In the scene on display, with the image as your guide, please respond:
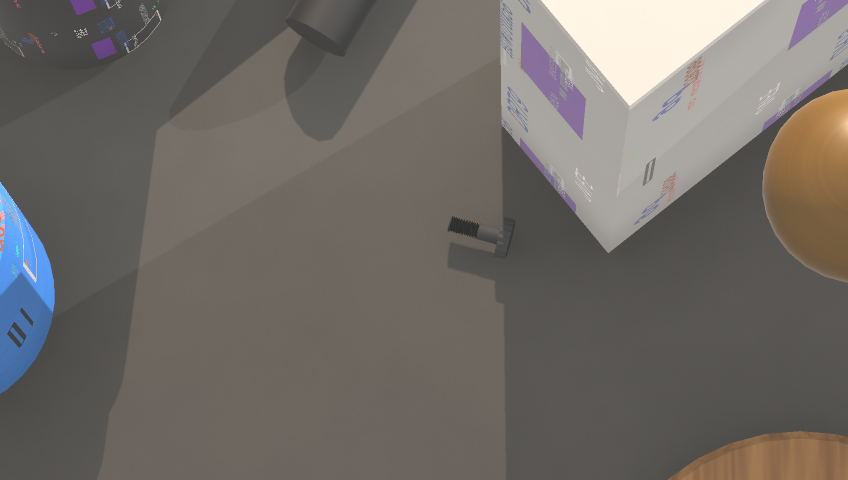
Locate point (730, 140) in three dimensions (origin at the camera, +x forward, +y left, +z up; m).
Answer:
(1.114, -0.106, 0.034)

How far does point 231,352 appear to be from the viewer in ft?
3.727

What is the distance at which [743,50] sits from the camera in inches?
38.68

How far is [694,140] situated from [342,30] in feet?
0.478

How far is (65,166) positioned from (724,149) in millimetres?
235

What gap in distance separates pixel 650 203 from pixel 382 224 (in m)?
0.099

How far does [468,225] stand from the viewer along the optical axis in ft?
3.721

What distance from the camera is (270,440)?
1.129 meters

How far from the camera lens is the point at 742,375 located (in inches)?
44.47

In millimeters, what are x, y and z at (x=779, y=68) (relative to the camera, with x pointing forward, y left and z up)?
(1057, -117, 56)

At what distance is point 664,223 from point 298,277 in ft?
0.430

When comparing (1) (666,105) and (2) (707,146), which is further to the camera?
(2) (707,146)

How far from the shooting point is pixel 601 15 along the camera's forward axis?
0.942m

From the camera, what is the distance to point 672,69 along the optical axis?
938 millimetres

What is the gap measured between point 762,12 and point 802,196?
0.068 meters

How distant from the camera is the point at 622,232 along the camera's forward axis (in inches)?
44.15

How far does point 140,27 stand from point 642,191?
19.3 cm

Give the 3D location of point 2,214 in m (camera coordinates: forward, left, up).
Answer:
(1.024, 0.134, 0.008)

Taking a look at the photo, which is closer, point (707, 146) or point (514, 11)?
point (514, 11)

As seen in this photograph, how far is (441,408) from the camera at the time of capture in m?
1.130

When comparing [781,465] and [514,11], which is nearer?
[514,11]
